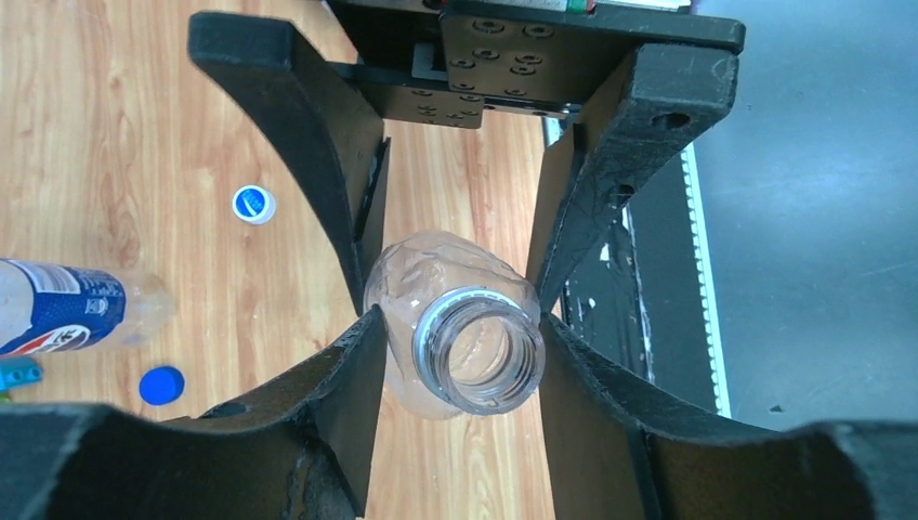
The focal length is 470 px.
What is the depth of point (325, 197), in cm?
13.8
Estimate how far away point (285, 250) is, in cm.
39.5
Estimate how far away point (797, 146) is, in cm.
41.8
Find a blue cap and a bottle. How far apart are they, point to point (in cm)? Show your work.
Blue cap: at (164, 379), depth ≈ 37.1 cm
Bottle: at (71, 309), depth ≈ 27.7 cm
Offset across the image ≈ 6.6 cm
Depth offset = 37.1 − 27.7 = 9.4 cm
Distance = √(offset across the image² + depth offset²) = √(6.6² + 9.4²) = 11.5 cm
